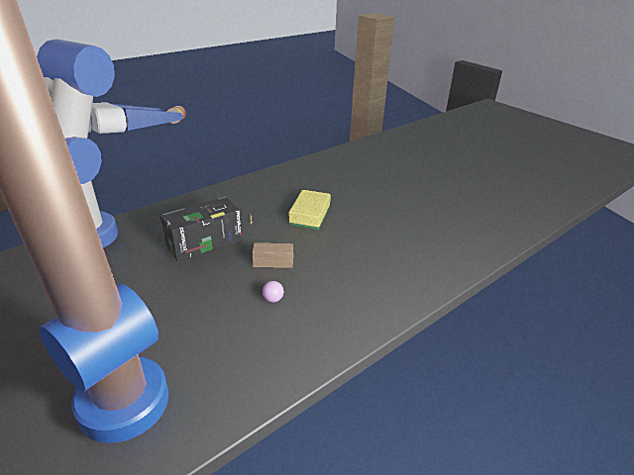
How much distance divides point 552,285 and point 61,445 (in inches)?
77.56

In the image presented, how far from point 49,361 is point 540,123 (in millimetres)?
1530

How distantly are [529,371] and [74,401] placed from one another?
4.932 feet

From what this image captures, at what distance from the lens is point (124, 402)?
1.880 feet

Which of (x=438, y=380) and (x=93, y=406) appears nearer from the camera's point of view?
(x=93, y=406)

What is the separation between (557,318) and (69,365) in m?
1.832

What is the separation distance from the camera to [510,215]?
105.0cm

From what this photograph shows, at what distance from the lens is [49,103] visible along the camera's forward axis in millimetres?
409

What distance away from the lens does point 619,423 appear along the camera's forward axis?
146.7 cm

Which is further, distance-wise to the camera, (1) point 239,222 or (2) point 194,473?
(1) point 239,222

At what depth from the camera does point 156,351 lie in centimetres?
69.7

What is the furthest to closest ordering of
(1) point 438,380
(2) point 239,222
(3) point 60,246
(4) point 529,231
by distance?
(1) point 438,380, (4) point 529,231, (2) point 239,222, (3) point 60,246

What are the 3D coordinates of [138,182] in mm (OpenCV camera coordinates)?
(-1035, -318, 2685)

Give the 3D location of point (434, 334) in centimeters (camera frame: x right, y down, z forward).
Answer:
(44.5, 37.0, 175.8)

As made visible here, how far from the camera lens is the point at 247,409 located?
62.0 centimetres

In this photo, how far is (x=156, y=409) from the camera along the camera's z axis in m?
0.589

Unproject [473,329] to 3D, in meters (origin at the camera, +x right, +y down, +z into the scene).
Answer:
(0.602, 0.353, 1.789)

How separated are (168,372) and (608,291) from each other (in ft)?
6.493

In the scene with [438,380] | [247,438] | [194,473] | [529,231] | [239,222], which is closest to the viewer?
[194,473]

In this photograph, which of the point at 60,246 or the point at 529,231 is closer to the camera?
the point at 60,246

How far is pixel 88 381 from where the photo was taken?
1.646 feet

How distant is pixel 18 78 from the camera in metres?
0.377

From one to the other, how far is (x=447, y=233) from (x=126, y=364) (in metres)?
0.682
